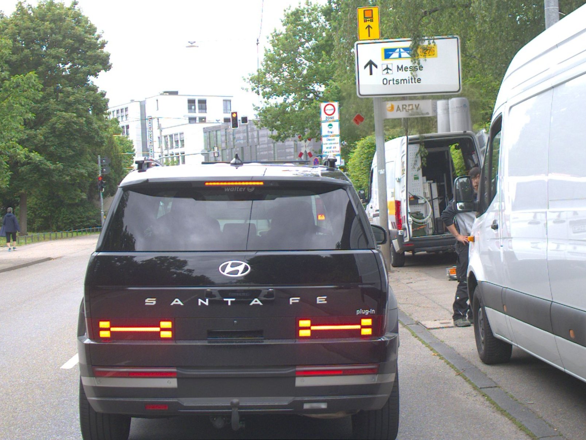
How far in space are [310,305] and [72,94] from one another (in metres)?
53.9

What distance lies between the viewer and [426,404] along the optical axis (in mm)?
9230

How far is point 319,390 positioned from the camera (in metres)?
6.70

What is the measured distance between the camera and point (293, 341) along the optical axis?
662 cm

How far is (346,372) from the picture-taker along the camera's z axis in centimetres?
668

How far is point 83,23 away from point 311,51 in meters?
11.6

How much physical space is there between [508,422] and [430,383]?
5.74 ft

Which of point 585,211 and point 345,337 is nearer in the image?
point 345,337

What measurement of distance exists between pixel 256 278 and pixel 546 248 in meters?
2.55

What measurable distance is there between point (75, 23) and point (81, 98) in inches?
151

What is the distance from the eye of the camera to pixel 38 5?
6097 cm

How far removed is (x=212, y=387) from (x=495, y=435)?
7.47 feet

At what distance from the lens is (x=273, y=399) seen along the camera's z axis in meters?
6.72

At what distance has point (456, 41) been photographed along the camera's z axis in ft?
78.3

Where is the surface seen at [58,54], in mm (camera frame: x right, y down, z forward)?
(-11125, -7792, 59445)

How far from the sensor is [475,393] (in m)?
9.79

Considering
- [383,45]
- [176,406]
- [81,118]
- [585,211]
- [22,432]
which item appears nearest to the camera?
[176,406]

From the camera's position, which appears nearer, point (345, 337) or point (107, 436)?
point (345, 337)

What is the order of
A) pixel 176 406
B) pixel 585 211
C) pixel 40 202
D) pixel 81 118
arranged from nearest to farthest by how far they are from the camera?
pixel 176 406 < pixel 585 211 < pixel 81 118 < pixel 40 202

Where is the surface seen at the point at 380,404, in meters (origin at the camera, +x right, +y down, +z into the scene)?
(0.47, 0.99, 6.81)

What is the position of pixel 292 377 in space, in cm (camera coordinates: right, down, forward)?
(0, 83, 671)

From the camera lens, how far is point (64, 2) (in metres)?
61.3

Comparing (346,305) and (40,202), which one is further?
(40,202)
